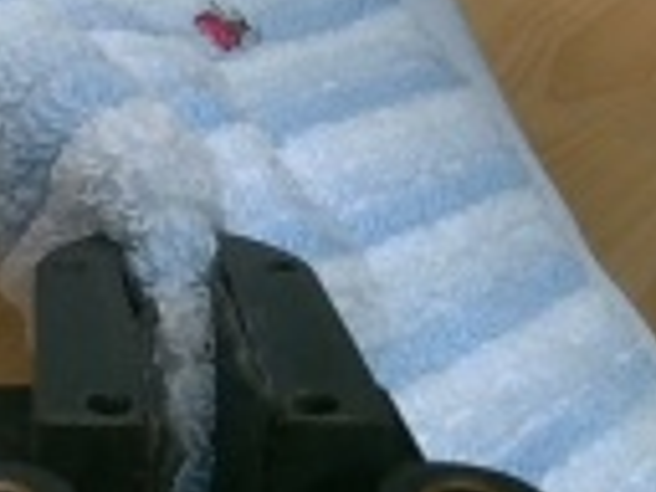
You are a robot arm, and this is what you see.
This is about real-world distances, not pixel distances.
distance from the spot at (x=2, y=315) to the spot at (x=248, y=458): 0.128 m
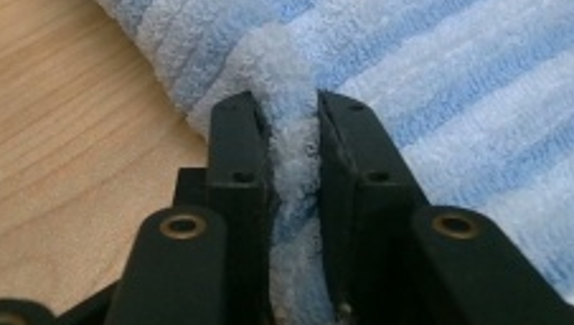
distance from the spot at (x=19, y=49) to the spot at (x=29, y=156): 0.027 m
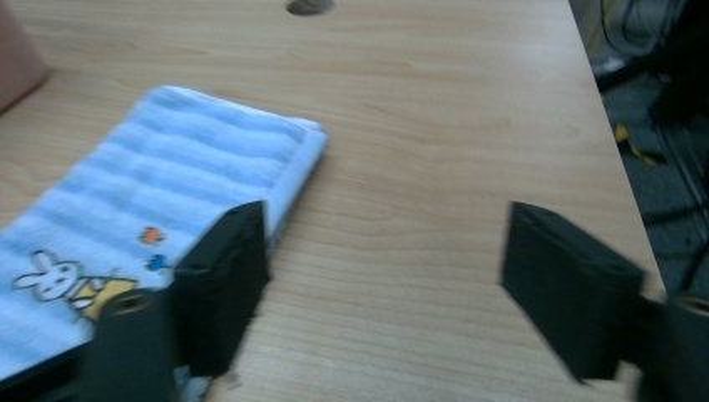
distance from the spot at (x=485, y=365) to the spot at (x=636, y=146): 1.183 m
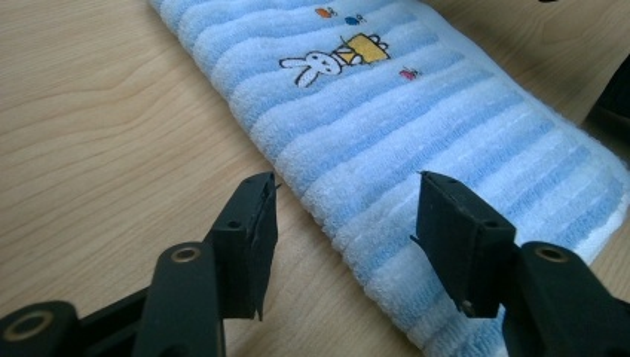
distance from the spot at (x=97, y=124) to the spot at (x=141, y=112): 0.019 m
